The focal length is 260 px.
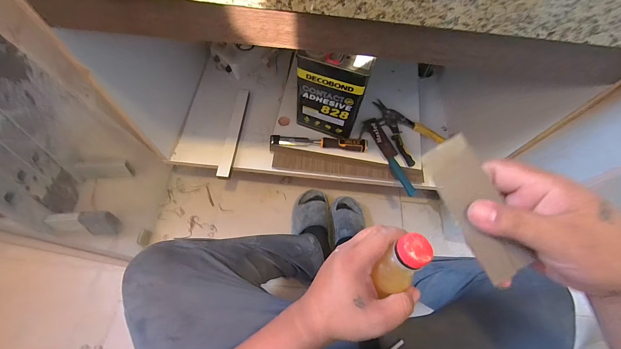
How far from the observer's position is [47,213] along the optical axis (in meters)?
0.748

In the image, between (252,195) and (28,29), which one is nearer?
(28,29)

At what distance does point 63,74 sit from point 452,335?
2.597ft

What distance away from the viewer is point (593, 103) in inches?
16.89

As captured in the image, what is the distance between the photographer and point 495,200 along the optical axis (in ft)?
0.676

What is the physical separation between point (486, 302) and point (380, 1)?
474mm

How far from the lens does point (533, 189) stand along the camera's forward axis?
19.3 centimetres

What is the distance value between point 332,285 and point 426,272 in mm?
411

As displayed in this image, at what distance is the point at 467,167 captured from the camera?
208 mm

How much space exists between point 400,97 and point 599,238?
33.05 inches

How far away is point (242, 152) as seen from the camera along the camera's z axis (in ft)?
2.582

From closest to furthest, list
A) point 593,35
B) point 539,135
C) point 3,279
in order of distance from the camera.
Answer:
point 593,35 < point 539,135 < point 3,279

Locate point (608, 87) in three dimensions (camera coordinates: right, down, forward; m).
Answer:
(0.455, -0.132, 0.399)

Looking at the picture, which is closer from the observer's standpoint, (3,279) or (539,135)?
(539,135)

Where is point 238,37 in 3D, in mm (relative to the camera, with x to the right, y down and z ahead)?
(-107, -202, 384)

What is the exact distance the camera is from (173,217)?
0.829 metres

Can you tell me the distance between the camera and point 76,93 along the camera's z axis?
51.2 centimetres

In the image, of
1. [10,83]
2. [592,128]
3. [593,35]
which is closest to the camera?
[593,35]

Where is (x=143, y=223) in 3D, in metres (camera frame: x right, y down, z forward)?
(-0.541, 0.157, 0.843)

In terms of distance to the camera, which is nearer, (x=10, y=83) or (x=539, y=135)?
(x=10, y=83)

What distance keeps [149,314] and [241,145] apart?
504 millimetres

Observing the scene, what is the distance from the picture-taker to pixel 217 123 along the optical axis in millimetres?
818

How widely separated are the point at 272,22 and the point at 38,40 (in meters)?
0.375
